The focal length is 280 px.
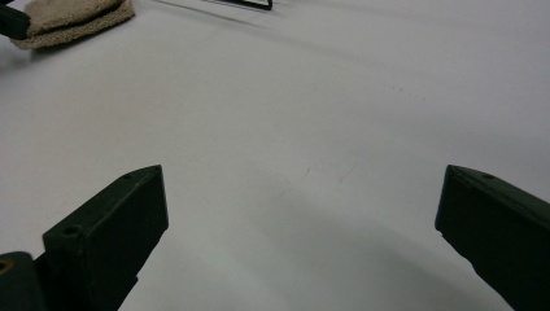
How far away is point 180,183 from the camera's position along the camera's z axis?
0.556 feet

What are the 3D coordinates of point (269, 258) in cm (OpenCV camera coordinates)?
(-0.2, 4.8, 13.2)

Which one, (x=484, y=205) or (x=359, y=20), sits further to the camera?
(x=359, y=20)

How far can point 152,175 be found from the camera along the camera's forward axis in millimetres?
84

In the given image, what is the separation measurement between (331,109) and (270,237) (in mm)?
90

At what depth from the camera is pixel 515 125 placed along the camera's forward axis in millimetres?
146

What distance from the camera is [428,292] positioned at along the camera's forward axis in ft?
0.365

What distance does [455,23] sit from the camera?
0.204 m

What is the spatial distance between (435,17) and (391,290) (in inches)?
8.00

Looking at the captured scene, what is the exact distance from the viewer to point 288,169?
0.524 ft

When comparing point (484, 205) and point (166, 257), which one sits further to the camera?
point (166, 257)

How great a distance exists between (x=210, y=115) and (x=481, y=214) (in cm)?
16.6

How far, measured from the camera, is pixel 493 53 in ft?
0.587

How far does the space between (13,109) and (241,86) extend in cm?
22.4

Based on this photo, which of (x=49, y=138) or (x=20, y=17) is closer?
(x=49, y=138)

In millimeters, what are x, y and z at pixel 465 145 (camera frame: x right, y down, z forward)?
(100, -5, 146)

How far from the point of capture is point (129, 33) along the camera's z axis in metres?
0.306

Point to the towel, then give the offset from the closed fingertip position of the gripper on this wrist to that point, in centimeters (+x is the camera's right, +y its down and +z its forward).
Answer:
(66, 20), offset (-24.1, -16.1, 20.1)
